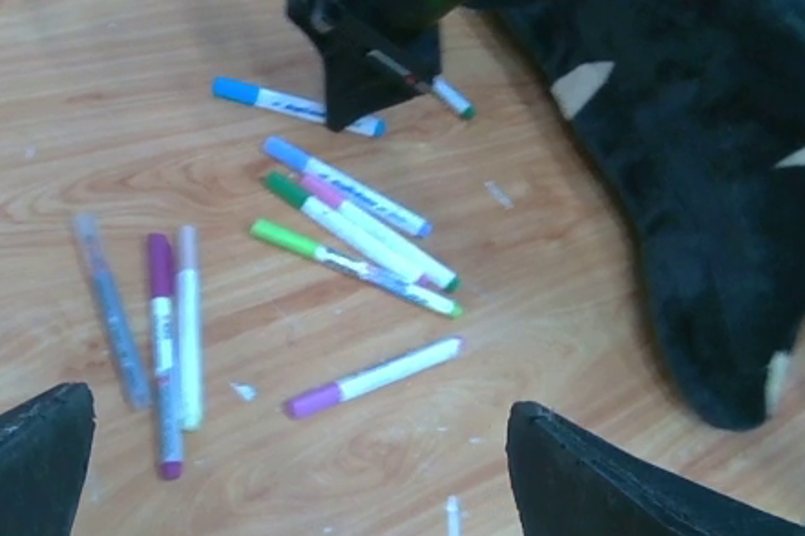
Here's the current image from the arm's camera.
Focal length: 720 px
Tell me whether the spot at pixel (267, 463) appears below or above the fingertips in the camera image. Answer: The spot at pixel (267, 463) appears below the fingertips in the camera image.
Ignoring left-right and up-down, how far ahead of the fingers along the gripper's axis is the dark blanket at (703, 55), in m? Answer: Depth-wise, along the approach, the dark blanket at (703, 55) lies in front of the fingers by 0.351 metres.
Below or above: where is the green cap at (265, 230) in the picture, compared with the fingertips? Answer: The green cap at (265, 230) appears above the fingertips in the picture.
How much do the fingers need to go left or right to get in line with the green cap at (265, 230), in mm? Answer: To be in line with the green cap at (265, 230), the fingertips should slide 25 millimetres left.
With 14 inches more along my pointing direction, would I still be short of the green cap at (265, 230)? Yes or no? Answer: No.
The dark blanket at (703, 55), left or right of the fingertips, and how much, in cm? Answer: Relative to the jaws, the side-to-side position of the dark blanket at (703, 55) is 25.6 centimetres right.
